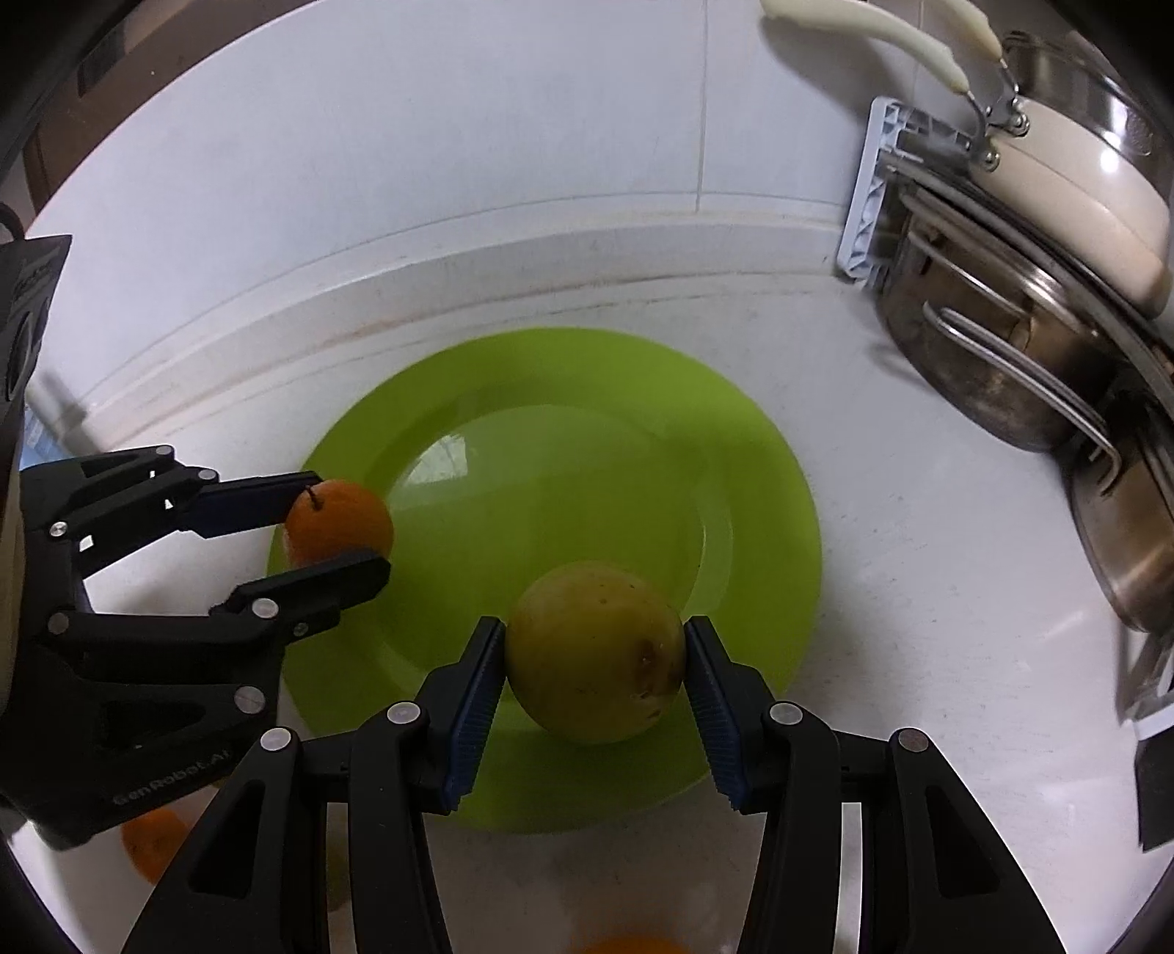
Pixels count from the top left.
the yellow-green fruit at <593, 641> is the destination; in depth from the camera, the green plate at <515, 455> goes closer
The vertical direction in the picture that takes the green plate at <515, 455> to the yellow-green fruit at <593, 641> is down.
